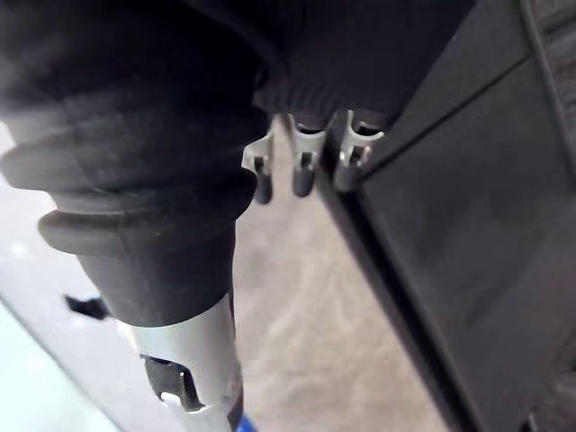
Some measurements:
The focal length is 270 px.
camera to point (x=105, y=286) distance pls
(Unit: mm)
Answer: ~63 mm
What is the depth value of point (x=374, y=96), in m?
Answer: ~0.083 m
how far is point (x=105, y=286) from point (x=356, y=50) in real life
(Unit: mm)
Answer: ~80 mm
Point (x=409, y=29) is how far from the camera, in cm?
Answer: ~6.2 cm
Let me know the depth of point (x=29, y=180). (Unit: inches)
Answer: ~2.1 in
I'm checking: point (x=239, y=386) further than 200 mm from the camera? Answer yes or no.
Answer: No
